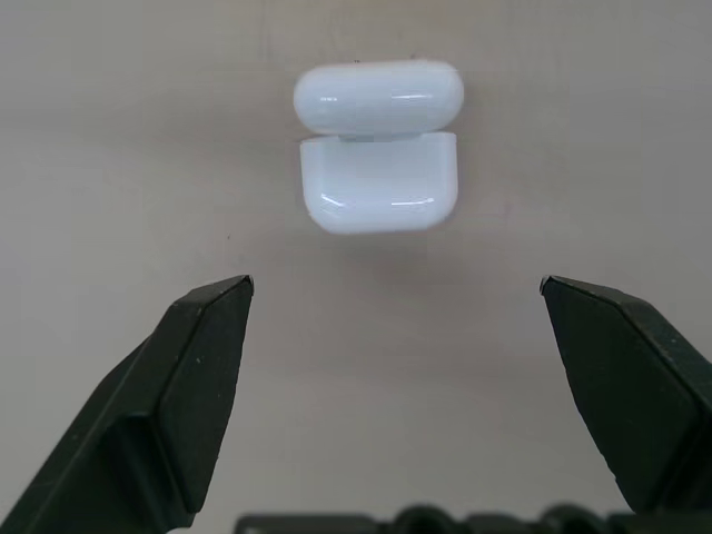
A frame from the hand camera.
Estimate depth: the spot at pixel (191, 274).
15.4 cm
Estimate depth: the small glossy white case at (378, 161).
14.3 cm
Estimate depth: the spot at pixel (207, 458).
7.3 cm
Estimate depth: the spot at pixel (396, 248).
14.7 cm
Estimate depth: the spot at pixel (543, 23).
14.4 cm
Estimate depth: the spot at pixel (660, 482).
6.5 cm
